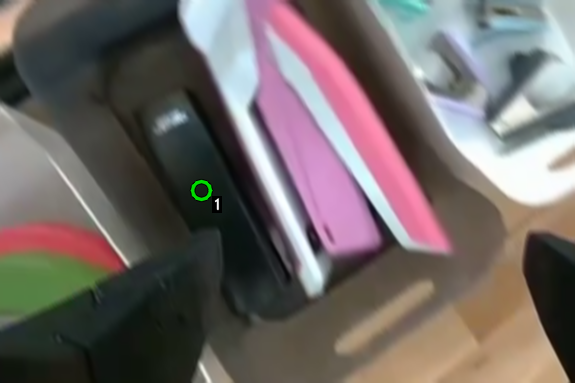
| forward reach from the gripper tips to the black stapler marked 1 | 4.1in |
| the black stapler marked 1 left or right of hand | Left |
